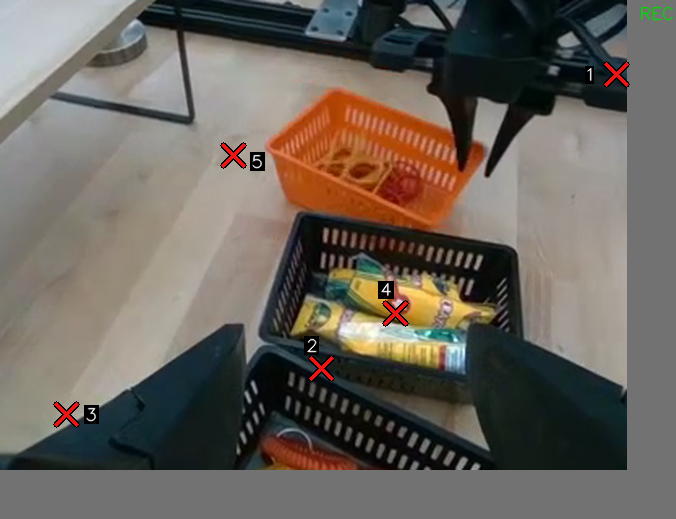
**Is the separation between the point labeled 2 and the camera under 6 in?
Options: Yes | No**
No

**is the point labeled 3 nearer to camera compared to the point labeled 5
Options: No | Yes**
Yes

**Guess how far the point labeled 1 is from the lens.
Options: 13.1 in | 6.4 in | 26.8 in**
13.1 in

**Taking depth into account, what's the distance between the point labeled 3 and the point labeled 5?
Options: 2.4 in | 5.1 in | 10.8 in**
10.8 in

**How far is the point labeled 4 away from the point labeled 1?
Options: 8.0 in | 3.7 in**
8.0 in

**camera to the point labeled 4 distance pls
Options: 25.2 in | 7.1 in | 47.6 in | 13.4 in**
13.4 in

